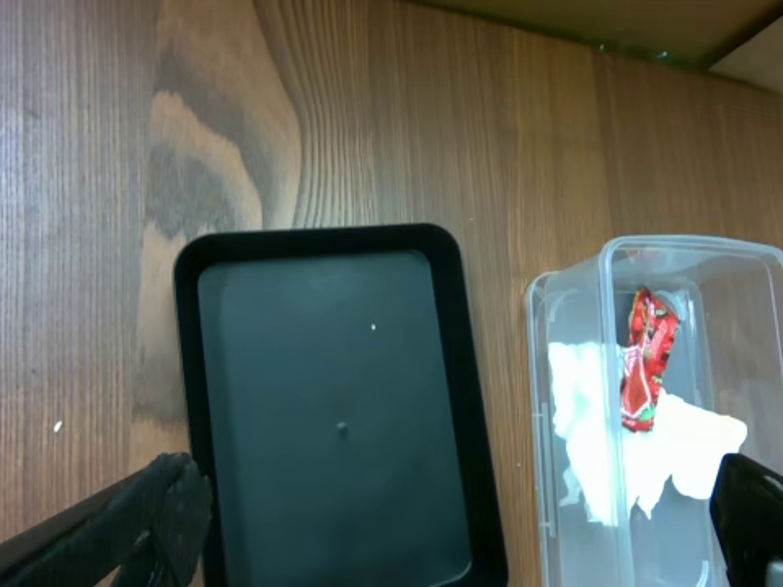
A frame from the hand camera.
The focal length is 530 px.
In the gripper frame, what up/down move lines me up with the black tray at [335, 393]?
Down by 156 mm.
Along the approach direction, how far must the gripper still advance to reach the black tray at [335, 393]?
234 mm.
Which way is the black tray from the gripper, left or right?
Left.
